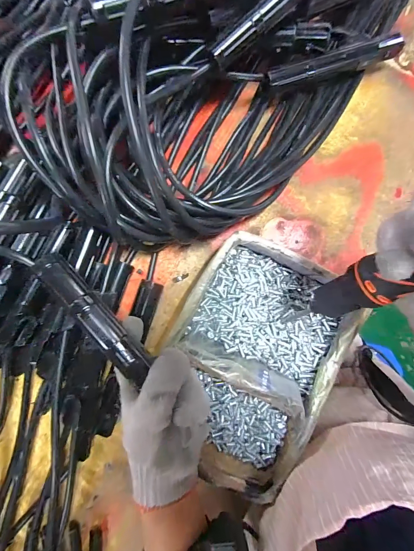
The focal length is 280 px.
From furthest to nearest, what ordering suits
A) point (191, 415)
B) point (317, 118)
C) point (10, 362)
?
point (317, 118) → point (10, 362) → point (191, 415)

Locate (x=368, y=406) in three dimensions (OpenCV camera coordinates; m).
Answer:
(0.211, 0.171, 0.368)

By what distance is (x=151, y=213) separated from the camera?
31.2 centimetres

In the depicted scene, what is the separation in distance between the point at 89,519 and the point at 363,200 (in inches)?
21.59

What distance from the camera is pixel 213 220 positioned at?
329 millimetres

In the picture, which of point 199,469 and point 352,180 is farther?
point 352,180

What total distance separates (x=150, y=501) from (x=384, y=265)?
0.275 metres

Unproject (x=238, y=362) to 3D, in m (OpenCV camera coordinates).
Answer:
(0.036, 0.100, 0.321)

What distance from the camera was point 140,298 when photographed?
34.6 cm

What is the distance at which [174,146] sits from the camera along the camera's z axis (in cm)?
38.5

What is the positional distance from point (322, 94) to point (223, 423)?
44.5 centimetres

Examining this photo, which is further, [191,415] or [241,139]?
[241,139]

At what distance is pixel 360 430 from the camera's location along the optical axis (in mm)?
292

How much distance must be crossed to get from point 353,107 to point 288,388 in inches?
15.45

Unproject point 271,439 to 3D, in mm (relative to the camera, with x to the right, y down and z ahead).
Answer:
(74, 188, 322)

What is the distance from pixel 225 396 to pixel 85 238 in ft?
0.807

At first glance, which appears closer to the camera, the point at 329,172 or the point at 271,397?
the point at 271,397

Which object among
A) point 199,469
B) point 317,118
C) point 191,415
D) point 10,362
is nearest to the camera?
point 191,415

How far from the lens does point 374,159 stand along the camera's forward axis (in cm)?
39.5

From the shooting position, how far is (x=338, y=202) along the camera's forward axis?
38.9cm

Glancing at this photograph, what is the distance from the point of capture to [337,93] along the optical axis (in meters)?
0.386

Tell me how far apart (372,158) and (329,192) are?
79 millimetres

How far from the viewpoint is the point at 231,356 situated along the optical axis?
32.5 centimetres
